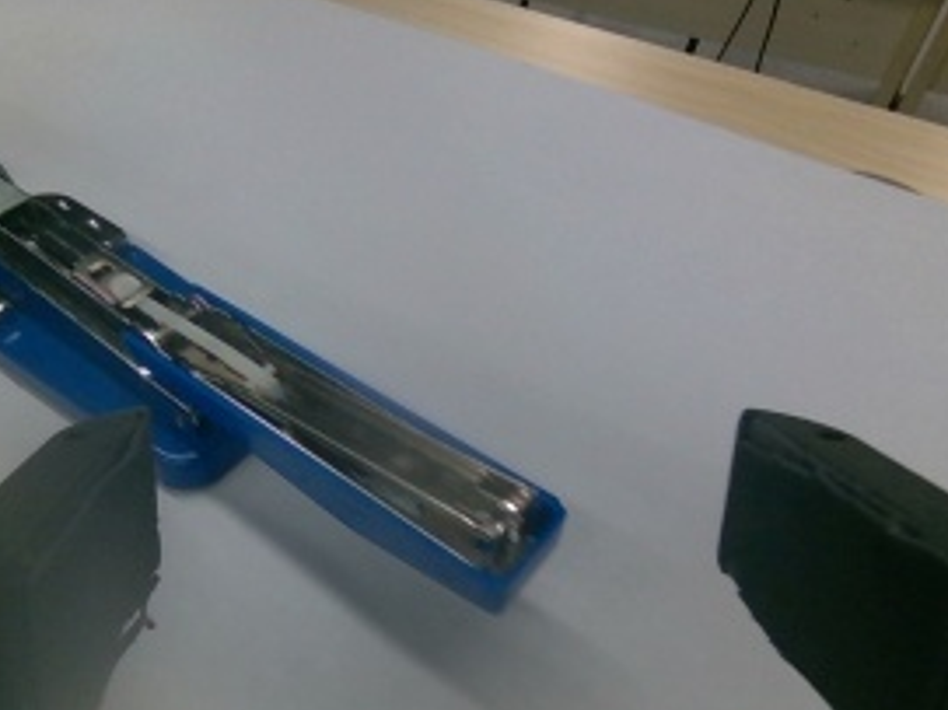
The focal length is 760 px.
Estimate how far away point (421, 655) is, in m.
0.164
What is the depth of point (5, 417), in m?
0.214
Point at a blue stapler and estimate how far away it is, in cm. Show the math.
Pixel: (110, 334)
Edges: (167, 485), (264, 327)
Size in the image = √((264 − 167)² + (485 − 327)²) = 185 px
Real size ≈ 4.7 cm
Depth = focal length × real size / size in the image = 760 × 4.7 / 185 = 19.3 cm
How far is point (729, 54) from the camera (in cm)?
126.4
